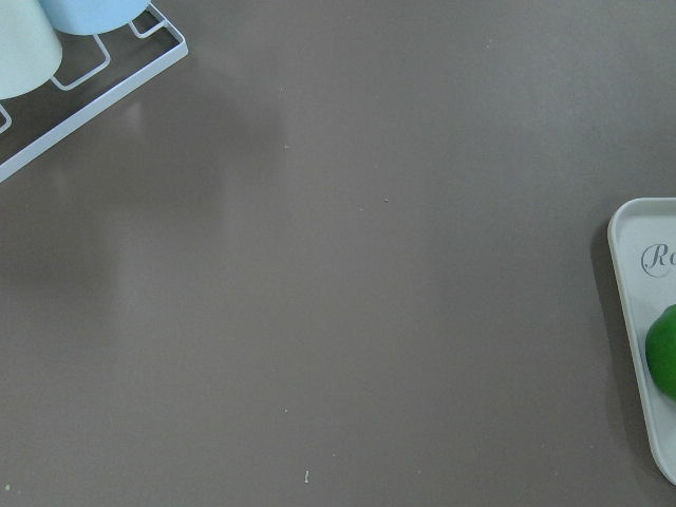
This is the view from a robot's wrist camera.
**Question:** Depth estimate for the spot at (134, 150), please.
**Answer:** about 37.6cm

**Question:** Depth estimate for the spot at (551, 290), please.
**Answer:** about 37.6cm

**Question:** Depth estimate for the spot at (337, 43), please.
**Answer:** about 41.9cm

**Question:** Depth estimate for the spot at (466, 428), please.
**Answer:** about 34.3cm

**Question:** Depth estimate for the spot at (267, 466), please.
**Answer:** about 32.4cm

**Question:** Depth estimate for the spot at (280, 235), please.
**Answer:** about 36.8cm

